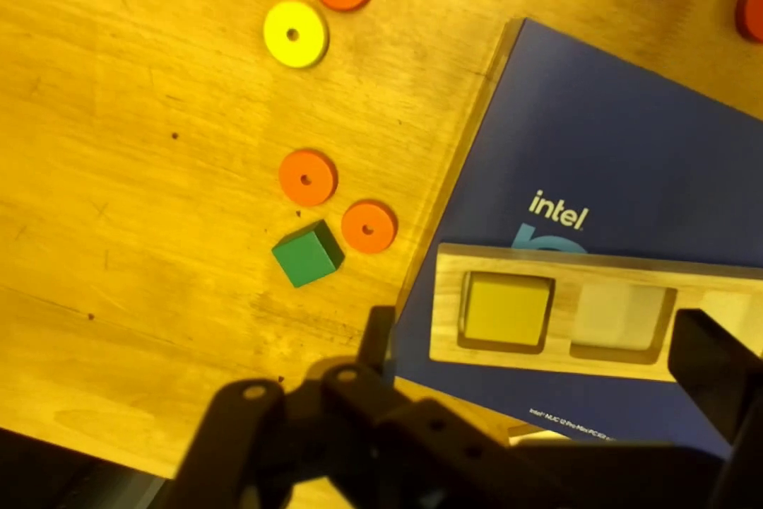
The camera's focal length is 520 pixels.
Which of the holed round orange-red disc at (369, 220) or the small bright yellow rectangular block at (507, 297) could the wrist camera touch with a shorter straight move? The small bright yellow rectangular block
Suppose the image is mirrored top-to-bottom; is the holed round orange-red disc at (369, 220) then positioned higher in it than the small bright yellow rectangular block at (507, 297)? No
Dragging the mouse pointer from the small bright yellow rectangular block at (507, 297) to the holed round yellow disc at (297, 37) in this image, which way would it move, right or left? Left
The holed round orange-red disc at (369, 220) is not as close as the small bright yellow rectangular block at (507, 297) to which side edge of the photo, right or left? Right
